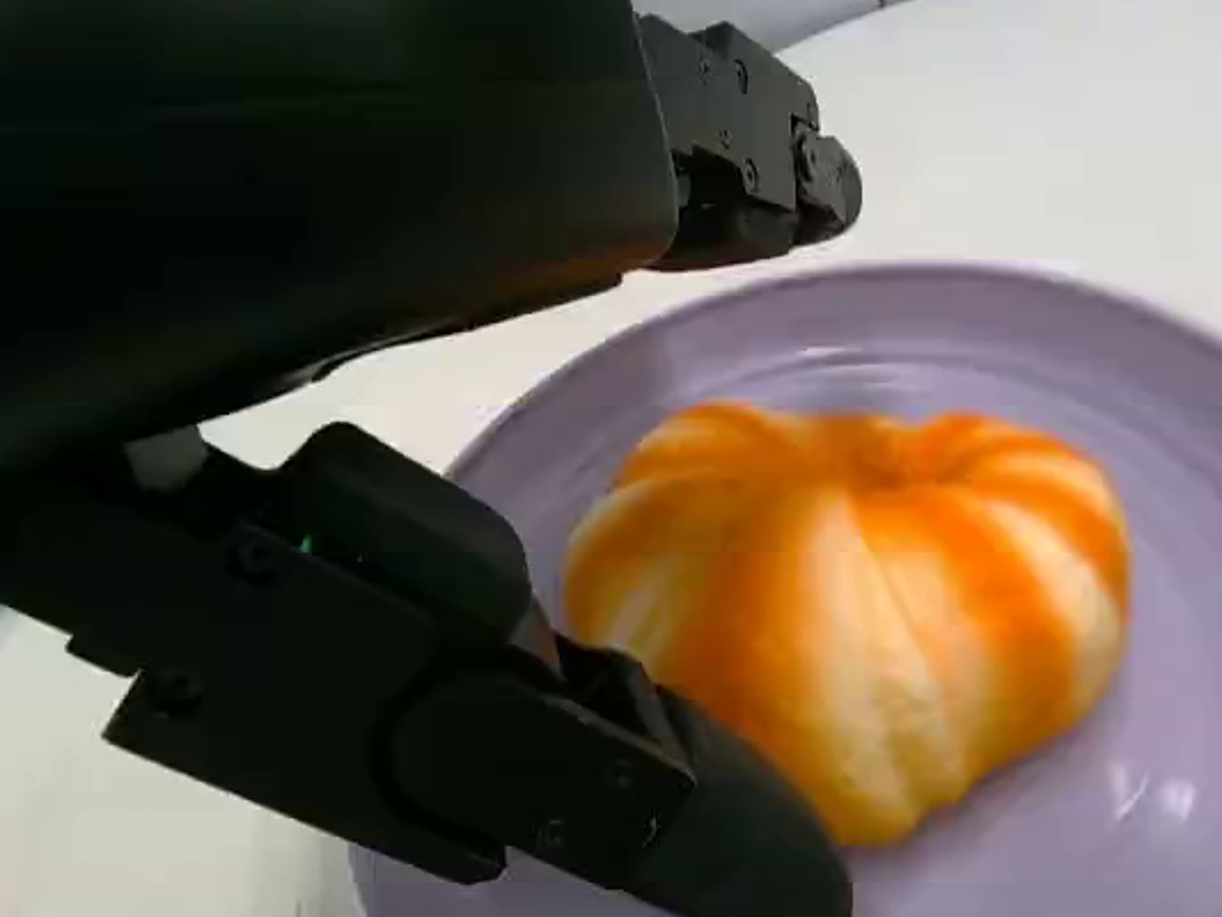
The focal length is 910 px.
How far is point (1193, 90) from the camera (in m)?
0.284
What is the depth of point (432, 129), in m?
0.066
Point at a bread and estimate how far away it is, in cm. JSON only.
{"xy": [863, 604], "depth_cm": 13.7}
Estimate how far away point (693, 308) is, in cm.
23.2
